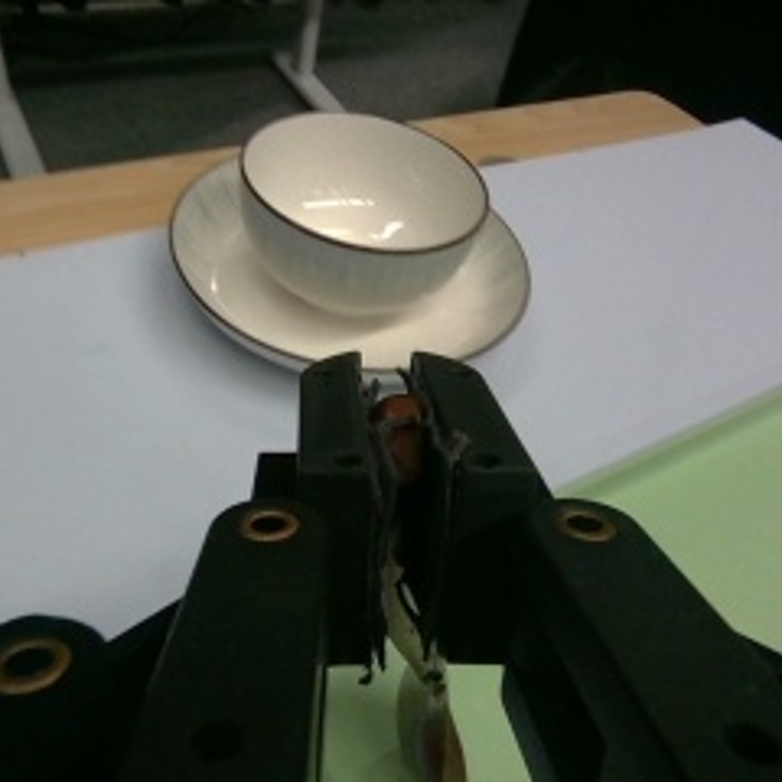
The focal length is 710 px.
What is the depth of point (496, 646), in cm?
8.6
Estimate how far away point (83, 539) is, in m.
0.264
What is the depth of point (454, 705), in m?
0.239
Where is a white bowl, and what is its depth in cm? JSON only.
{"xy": [363, 197], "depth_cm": 36.6}
